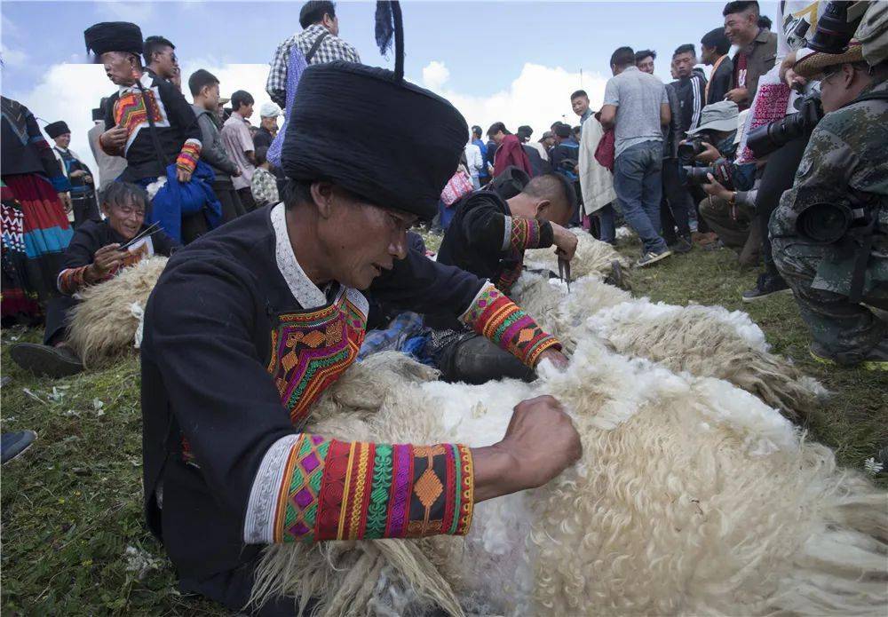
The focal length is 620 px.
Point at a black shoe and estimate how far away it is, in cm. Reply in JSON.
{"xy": [46, 359], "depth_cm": 189.5}
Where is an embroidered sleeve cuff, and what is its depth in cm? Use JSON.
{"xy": [359, 490], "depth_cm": 69.0}
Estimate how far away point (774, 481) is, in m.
0.775
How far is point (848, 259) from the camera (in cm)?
129.1
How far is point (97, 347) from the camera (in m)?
1.905
